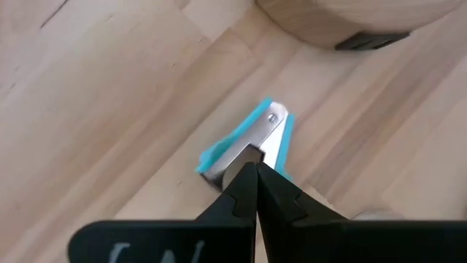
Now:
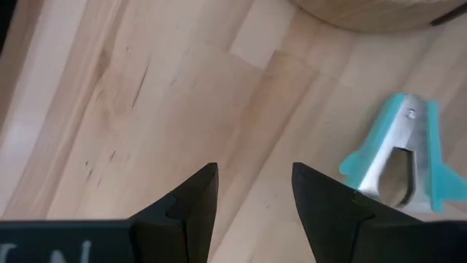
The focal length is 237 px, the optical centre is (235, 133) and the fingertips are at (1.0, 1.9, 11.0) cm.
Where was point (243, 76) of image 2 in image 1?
[190, 40]
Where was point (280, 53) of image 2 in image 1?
[233, 32]
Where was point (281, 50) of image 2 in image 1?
[234, 30]
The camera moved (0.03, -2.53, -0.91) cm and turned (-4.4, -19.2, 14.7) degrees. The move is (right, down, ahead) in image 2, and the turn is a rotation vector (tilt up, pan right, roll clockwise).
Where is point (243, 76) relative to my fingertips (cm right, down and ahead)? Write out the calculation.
In image 1: (190, 40)
Lens distortion: small
Without the rotation = (190, 40) rotated by (4.4, 19.2, -14.7) degrees = (244, 25)
Disparity in y = 25 - 76 = -51 px
Pixels from centre = 25 - 133 = -108 px
Depth = (focal length * move down - pixels from centre * move ahead) / disparity = (237 * (-2.53) - (-108) * (-0.91)) / (-51) = (-599.61 - 98.28) / (-51) = -697.89 / (-51) = 13.7 cm
Right of the camera = (x - centre x) * depth / focal length = (243 - 235) * 13.7 / 237 = 0.5 cm
Down from the camera = (y - centre y) * depth / focal length = (76 - 133) * 13.7 / 237 = -3.3 cm
From the fingertips = (right, down, depth) - fingertips = (0.5, -3.3, 13.7) - (1.0, 1.9, 11.0) = (-0.5, -5.2, 2.7) cm
Between the fingers? no
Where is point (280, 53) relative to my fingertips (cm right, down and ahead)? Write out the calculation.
In image 1: (233, 32)
Lens distortion: small
Without the rotation = (233, 32) rotated by (4.4, 19.2, -14.7) degrees = (285, -1)
Disparity in y = -1 - 53 = -54 px
Pixels from centre = -1 - 133 = -134 px
Depth = (focal length * move down - pixels from centre * move ahead) / disparity = (237 * (-2.53) - (-134) * (-0.91)) / (-54) = (-599.61 - 121.94) / (-54) = -721.55 / (-54) = 13.4 cm
Right of the camera = (x - centre x) * depth / focal length = (280 - 235) * 13.4 / 237 = 2.5 cm
Down from the camera = (y - centre y) * depth / focal length = (53 - 133) * 13.4 / 237 = -4.5 cm
From the fingertips = (right, down, depth) - fingertips = (2.5, -4.5, 13.4) - (1.0, 1.9, 11.0) = (1.5, -6.4, 2.4) cm
Between the fingers? no
